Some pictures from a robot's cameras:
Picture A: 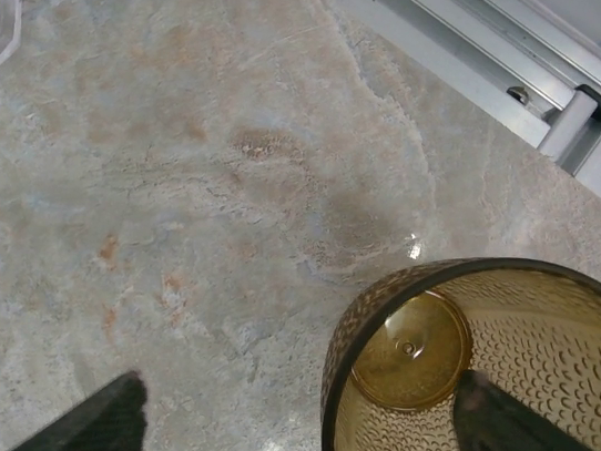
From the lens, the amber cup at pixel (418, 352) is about 6.4 in away.
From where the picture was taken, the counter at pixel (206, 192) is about 6.4 in away.
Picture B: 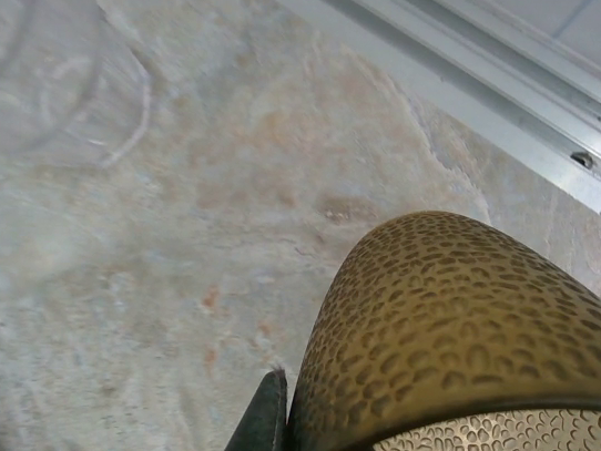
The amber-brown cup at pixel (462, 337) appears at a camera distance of 2.6 in.
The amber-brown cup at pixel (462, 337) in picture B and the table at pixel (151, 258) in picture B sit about 6.3 in from each other.
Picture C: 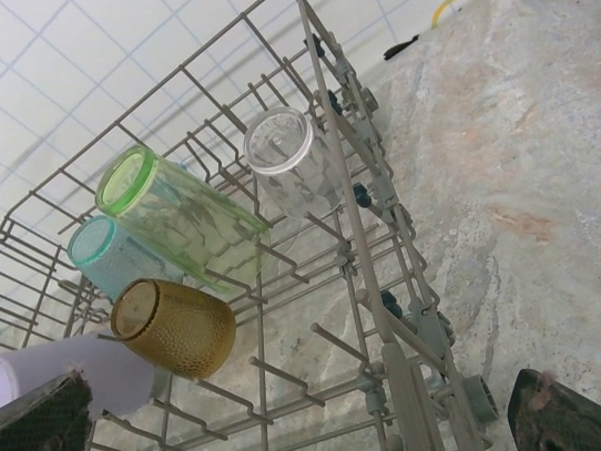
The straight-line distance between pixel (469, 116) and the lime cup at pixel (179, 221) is 11.0 in.
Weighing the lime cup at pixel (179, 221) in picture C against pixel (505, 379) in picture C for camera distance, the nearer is pixel (505, 379) in picture C.
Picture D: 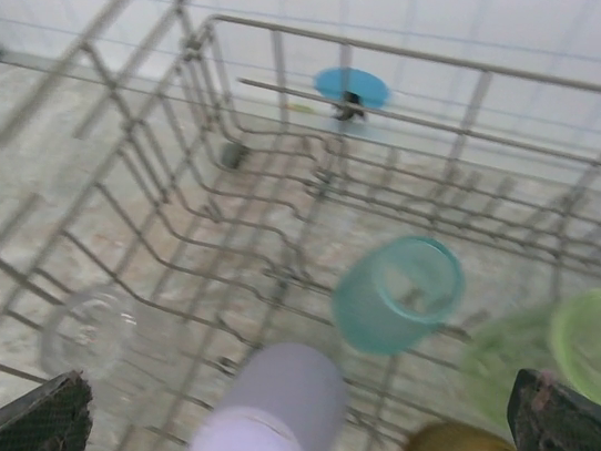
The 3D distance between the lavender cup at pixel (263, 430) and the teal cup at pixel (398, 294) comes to 4.3 in.
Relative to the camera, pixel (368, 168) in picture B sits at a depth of 7.5 in.
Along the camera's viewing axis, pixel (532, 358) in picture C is 10.3 in out.
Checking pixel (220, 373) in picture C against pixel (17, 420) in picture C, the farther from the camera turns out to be pixel (220, 373) in picture C.
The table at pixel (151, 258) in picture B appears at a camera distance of 7.8 in.
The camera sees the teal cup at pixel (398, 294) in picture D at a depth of 10.0 in.
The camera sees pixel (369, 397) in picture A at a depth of 6.4 in.
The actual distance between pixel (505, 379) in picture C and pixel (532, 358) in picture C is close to 0.8 in.
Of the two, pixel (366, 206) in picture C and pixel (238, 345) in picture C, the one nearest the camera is pixel (366, 206) in picture C.
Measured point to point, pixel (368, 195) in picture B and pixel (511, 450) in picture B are 4.3 in apart.
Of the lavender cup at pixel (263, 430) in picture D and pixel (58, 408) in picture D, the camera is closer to pixel (58, 408) in picture D.
